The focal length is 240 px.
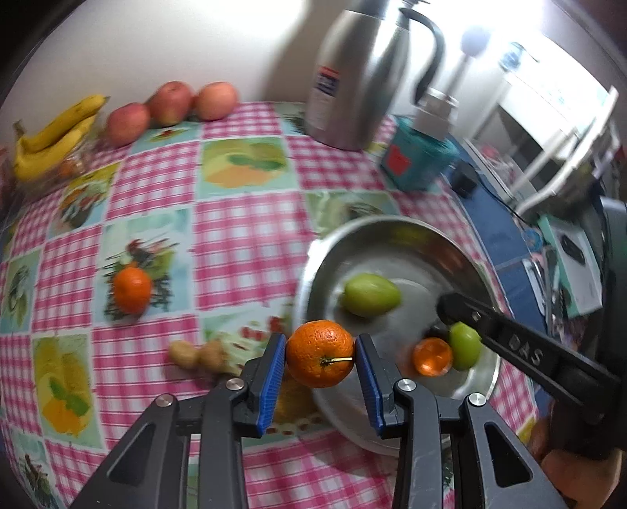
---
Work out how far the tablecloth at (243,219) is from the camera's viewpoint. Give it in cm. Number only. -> 23.4
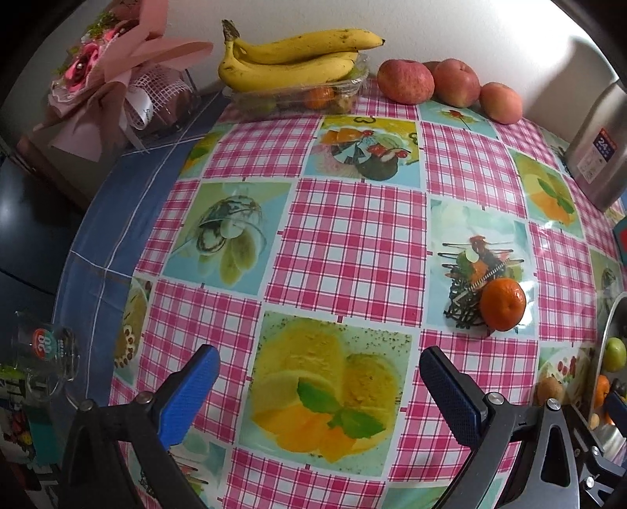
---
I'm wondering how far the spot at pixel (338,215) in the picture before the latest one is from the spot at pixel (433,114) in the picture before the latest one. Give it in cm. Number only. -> 17.2
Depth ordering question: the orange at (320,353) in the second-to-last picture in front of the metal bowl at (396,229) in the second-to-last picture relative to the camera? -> Yep.
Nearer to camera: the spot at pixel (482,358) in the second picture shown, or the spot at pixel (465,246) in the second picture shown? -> spot at pixel (482,358) in the second picture shown
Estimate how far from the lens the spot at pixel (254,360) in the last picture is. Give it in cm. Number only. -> 17.2
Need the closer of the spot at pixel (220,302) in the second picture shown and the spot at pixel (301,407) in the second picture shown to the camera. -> spot at pixel (301,407) in the second picture shown
